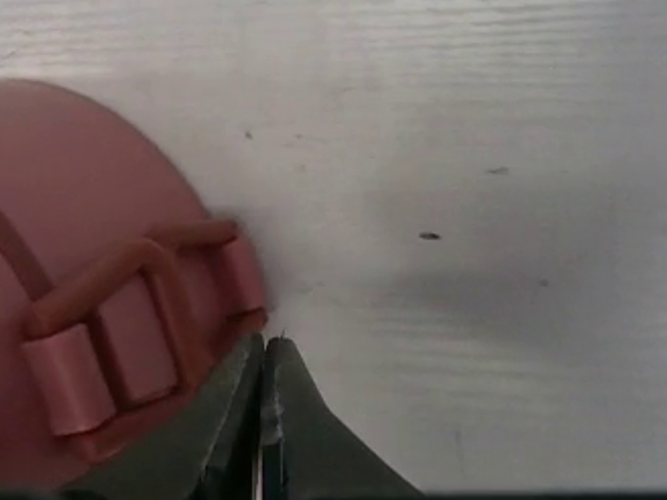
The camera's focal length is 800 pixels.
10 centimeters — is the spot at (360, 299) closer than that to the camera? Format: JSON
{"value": false}

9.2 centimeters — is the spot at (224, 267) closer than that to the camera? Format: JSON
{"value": false}

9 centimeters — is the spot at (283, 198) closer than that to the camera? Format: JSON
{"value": false}

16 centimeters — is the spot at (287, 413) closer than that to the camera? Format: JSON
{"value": true}

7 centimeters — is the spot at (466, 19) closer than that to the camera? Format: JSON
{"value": false}

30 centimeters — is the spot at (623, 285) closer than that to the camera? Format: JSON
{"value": true}

